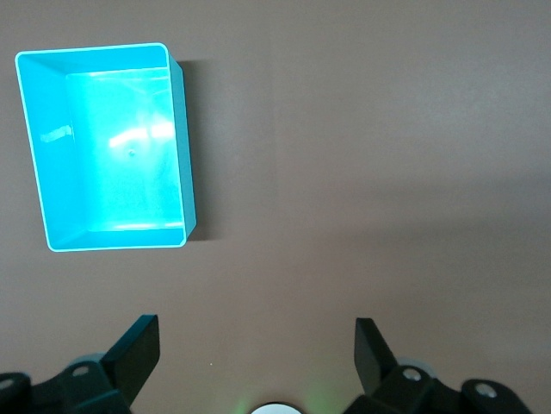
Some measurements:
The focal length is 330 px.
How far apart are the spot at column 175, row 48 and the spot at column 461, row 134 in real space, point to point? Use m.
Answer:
0.548 m
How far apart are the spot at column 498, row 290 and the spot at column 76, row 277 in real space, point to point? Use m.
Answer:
0.860 m
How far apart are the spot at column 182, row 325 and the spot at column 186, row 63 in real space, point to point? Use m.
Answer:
0.517 m
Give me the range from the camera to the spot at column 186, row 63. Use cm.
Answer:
60.6 cm
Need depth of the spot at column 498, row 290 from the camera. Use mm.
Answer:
662 mm
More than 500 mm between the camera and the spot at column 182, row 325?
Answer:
Yes
